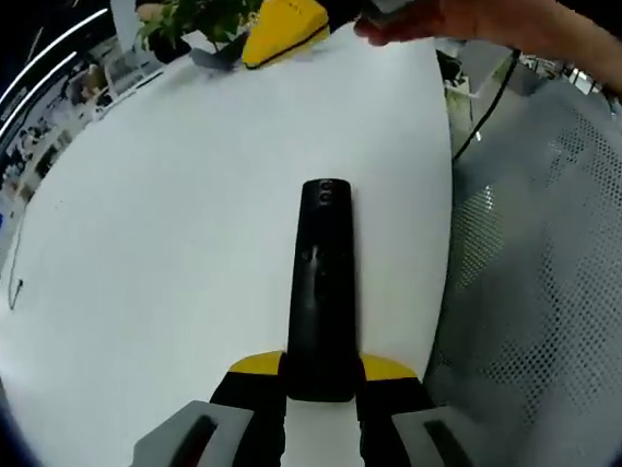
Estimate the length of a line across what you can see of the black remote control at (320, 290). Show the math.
Actual span ≈ 3.2 cm
Edge pixels: (292, 290), (354, 290)
Span in pixels = 354 − 292 = 62 px
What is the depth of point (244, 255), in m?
0.159
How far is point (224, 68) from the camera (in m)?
0.358
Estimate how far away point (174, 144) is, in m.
0.240
